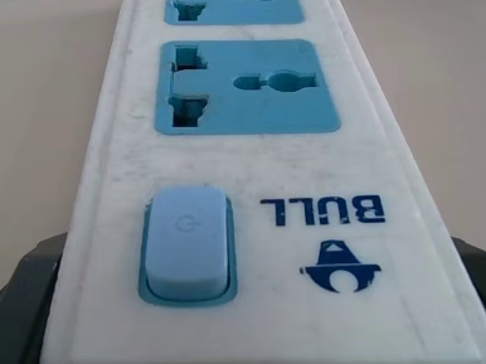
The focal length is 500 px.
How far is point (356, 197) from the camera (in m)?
0.072
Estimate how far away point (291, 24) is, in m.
0.109
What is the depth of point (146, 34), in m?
0.107
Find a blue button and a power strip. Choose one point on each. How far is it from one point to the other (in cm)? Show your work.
Blue button: pixel (186, 234), depth ≈ 6.5 cm
Power strip: pixel (265, 296), depth ≈ 6.3 cm
Offset in the image plane ≈ 1.3 cm
Depth offset = 6.5 - 6.3 = 0.2 cm
Distance = √(offset in the image plane² + depth offset²) = √(1.3² + 0.2²) = 1.3 cm
